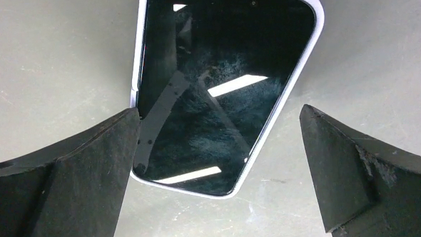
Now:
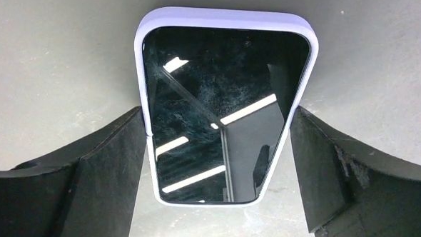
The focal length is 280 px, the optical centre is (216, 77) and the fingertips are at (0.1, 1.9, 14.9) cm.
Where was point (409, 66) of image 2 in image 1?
out of view
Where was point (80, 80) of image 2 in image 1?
[97, 53]
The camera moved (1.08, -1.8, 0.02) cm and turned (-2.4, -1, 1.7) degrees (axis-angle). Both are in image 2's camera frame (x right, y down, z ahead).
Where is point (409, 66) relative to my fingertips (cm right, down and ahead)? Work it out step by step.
In image 1: out of view, so can't triangulate
Estimated depth ≈ 13.4 cm
Right of the camera = (x - centre x) · depth / focal length = (409 - 216) · 13.4 / 280 = 9.2 cm
Down from the camera = (y - centre y) · depth / focal length = (66 - 77) · 13.4 / 280 = -0.5 cm
From the fingertips = (right, down, depth) - fingertips = (9.2, -0.5, 13.4) - (0.1, 1.9, 14.9) = (9.1, -2.4, -1.5) cm
Between the fingers? no
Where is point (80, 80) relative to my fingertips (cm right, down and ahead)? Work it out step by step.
In image 1: (97, 53)
Lens distortion: small
Corrected for the turn = (97, 53) rotated by (2.4, 1, -1.7) degrees = (101, 45)
Shift in y = 45 - 80 = -35 px
Pixels from centre = 45 - 77 = -32 px
Depth = (focal length · move down - pixels from centre · move ahead) / shift = (280 · (-1.8) - (-32) · 0.02) / (-35) = (-504 - (-0.64)) / (-35) = -503.36 / (-35) = 14.4 cm
Right of the camera = (x - centre x) · depth / focal length = (80 - 216) · 14.4 / 280 = -7.0 cm
Down from the camera = (y - centre y) · depth / focal length = (80 - 77) · 14.4 / 280 = 0.2 cm
From the fingertips = (right, down, depth) - fingertips = (-7.0, 0.2, 14.4) - (0.1, 1.9, 14.9) = (-7.1, -1.7, -0.5) cm
Between the fingers? no
